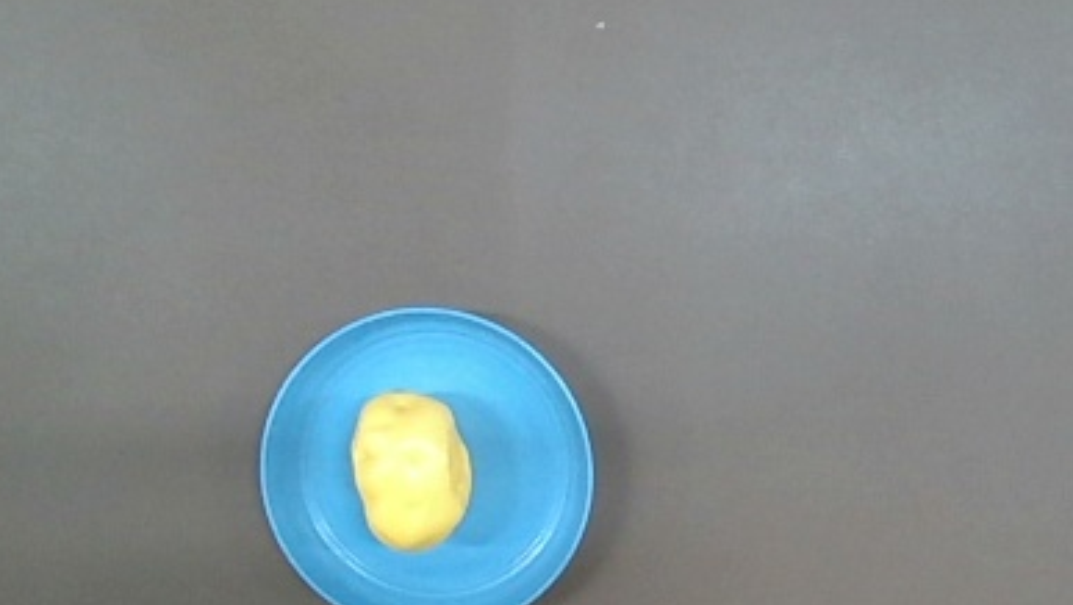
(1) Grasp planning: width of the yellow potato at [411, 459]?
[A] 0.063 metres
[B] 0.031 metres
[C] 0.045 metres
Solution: [A] 0.063 metres
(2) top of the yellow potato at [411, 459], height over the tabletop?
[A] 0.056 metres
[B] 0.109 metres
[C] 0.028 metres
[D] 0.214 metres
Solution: [A] 0.056 metres
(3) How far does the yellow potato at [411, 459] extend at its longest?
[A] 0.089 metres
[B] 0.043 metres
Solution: [A] 0.089 metres
